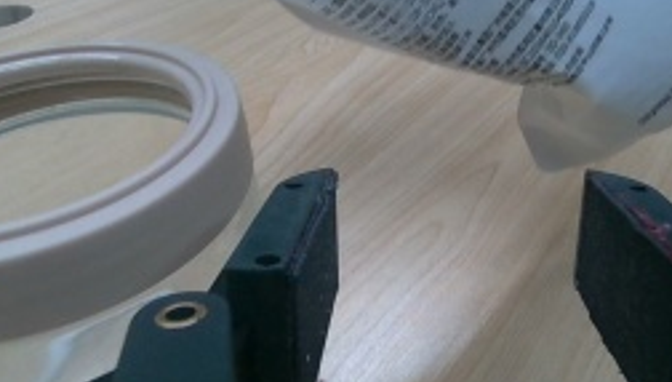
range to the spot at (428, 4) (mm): 135
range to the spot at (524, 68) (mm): 148
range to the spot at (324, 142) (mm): 277
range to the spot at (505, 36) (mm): 141
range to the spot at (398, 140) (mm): 275
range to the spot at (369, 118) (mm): 292
